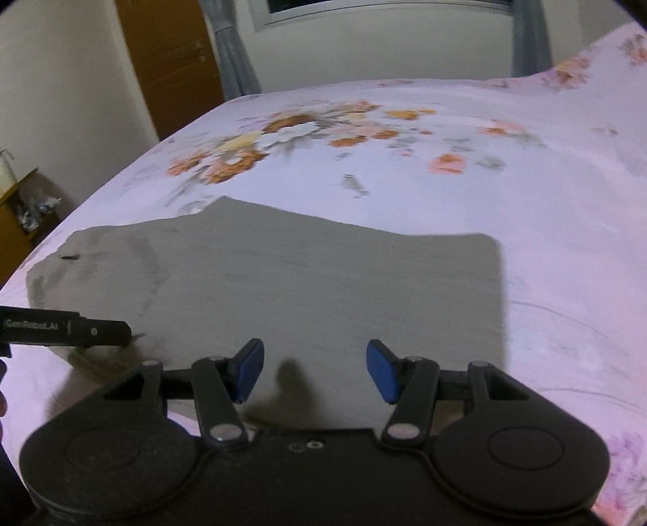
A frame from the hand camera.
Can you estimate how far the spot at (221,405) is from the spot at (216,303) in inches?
7.4 inches
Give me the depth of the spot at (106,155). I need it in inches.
73.5 inches
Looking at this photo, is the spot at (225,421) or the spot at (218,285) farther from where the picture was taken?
the spot at (218,285)
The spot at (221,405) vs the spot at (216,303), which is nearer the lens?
the spot at (221,405)
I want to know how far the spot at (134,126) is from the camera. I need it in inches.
80.6 inches
